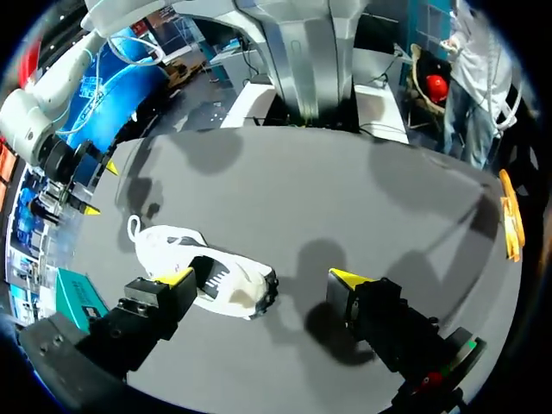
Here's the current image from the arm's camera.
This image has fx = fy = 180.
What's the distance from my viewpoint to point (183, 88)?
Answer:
101.9 in
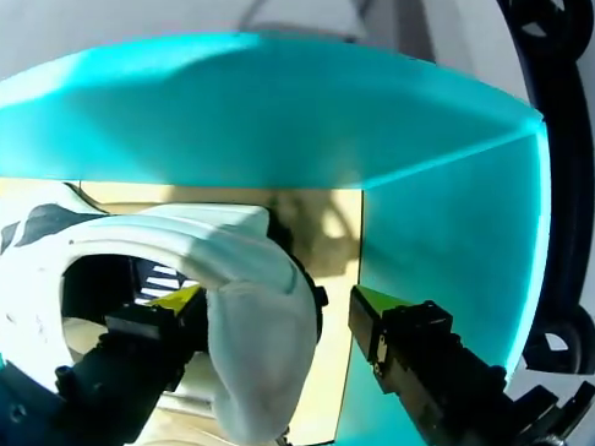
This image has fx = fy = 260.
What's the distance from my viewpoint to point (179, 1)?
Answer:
5.7 in
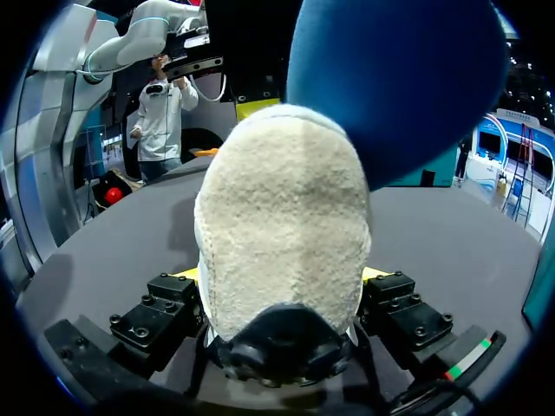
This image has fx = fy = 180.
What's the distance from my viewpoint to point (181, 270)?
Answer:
5.8 in
